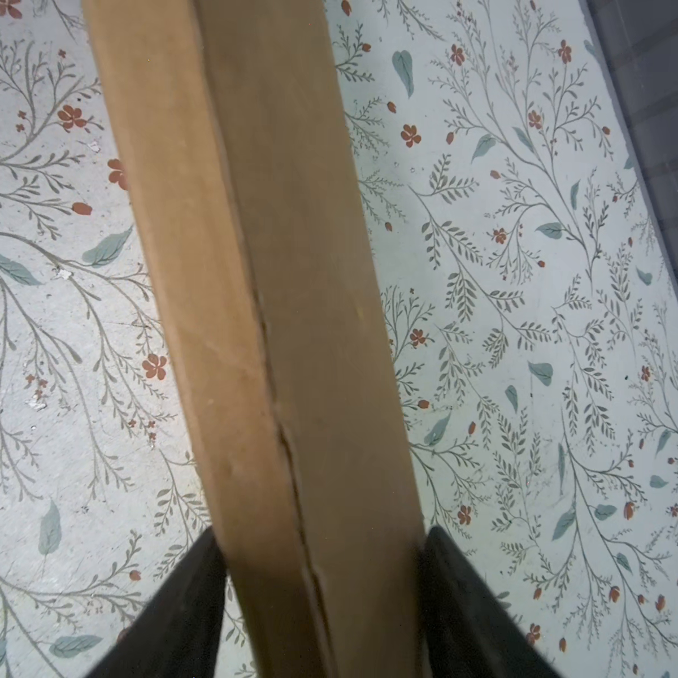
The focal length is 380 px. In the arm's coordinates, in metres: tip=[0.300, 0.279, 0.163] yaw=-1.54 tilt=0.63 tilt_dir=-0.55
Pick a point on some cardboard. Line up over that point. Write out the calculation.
Cardboard: pixel (320, 629)
Where the gripper would land: (320, 547)
Error right in the image ≈ -0.009 m
Error up in the image ≈ -0.004 m
Image right, in the arm's axes = (cos(yaw), sin(yaw)) = (cos(-1.54), sin(-1.54)) = (0.031, -1.000)
Image up, in the arm's axes = (-sin(yaw), cos(yaw)) = (1.000, 0.031)
Move = error right · image right + error up · image up = -0.009 · (0.031, -1.000) + (-0.004) · (1.000, 0.031) = (-0.004, 0.009) m
Goal = tip + move = (0.300, 0.279) + (-0.004, 0.009) = (0.296, 0.288) m
Distance to move = √((-0.004)² + 0.009²) = 0.010 m
Lined up to begin with (within 0.02 m)? 0.010 < 0.02, so yes
